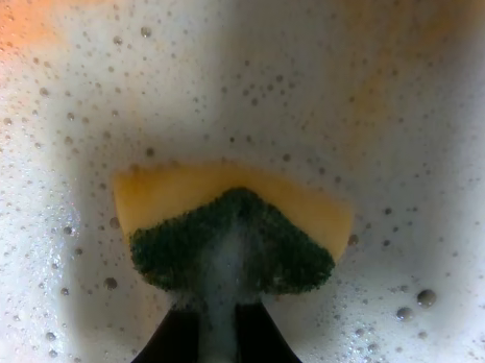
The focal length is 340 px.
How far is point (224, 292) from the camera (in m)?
0.084
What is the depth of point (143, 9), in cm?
7.9
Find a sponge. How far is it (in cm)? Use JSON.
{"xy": [183, 201], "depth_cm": 8.8}
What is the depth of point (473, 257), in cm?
8.6
